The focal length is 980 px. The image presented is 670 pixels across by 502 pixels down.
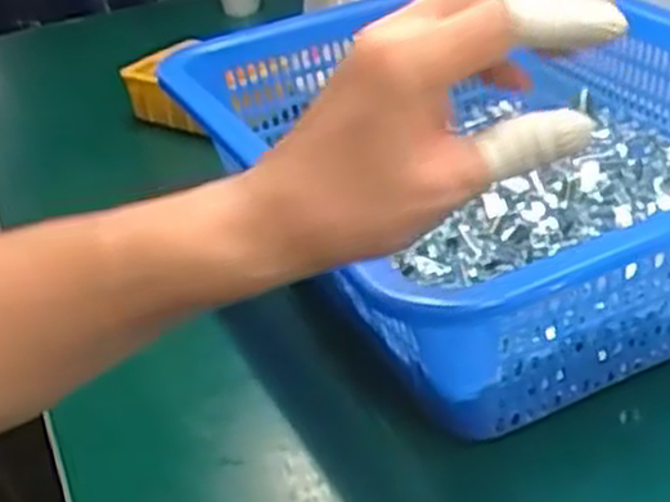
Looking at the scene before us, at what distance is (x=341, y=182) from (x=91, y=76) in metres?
1.025

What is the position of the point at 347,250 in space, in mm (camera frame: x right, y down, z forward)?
(5, 0, 367)

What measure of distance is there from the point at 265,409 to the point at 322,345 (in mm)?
53

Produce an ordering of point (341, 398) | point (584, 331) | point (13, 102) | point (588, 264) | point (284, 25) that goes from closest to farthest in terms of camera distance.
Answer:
1. point (588, 264)
2. point (584, 331)
3. point (341, 398)
4. point (284, 25)
5. point (13, 102)

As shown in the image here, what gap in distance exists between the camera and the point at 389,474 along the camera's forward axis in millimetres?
567

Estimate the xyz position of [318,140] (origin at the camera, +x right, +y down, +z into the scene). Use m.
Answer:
(-0.006, -0.039, 0.353)

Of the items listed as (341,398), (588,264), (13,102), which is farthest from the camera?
(13,102)

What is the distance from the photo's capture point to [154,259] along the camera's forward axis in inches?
14.68

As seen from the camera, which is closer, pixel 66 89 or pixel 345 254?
pixel 345 254

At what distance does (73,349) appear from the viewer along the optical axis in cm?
38.9

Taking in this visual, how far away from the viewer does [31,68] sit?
4.238ft

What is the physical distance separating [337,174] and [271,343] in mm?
294

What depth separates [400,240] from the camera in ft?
1.200

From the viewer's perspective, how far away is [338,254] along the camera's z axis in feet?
1.207

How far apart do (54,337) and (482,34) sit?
19.7 centimetres

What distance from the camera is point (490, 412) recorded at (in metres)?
0.525

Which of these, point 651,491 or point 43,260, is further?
point 651,491

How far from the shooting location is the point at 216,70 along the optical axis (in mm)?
813

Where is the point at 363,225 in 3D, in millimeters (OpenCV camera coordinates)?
(10, -9, 360)

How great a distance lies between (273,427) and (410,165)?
0.948 ft

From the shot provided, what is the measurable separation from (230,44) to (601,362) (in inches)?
16.41

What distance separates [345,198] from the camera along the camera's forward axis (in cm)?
35.6

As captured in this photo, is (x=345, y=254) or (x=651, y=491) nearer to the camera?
(x=345, y=254)
